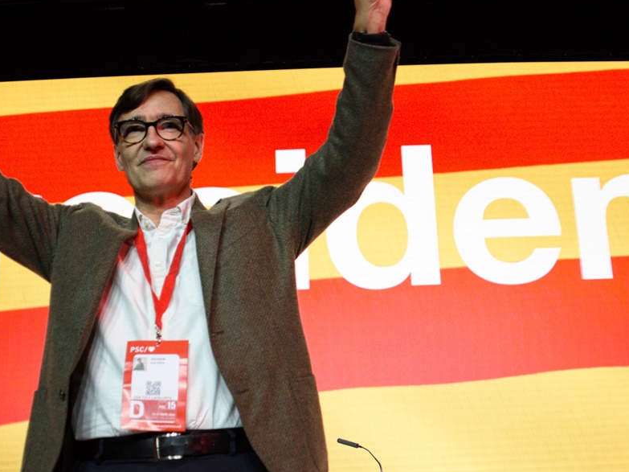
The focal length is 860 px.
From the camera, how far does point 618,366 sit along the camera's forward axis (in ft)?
10.2

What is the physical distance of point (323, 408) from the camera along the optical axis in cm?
310

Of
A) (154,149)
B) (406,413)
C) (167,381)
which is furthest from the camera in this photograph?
(406,413)

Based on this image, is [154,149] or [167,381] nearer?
[167,381]

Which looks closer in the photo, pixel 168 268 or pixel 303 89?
pixel 168 268

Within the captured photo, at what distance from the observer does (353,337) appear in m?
3.17

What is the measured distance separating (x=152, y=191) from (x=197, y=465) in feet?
1.67

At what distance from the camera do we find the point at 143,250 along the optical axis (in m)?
1.51

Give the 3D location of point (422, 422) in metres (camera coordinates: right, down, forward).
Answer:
(0.38, 0.66, 3.05)

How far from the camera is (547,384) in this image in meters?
3.10

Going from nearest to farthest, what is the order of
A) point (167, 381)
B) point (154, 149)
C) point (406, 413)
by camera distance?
1. point (167, 381)
2. point (154, 149)
3. point (406, 413)

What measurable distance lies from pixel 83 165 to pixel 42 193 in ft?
0.63

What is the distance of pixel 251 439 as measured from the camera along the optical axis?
1282mm

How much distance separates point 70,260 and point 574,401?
2174 millimetres

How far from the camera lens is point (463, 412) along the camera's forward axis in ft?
10.1

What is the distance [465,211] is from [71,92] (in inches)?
65.0

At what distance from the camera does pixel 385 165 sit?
11.0 feet

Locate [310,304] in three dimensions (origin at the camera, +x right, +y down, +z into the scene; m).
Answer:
(-0.02, 0.25, 3.21)

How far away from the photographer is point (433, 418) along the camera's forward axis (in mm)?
3058

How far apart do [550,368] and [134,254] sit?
204 cm

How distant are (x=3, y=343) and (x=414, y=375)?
59.7 inches

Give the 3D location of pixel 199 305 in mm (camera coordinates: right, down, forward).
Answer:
(-189, 113, 1412)

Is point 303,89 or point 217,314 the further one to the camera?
point 303,89
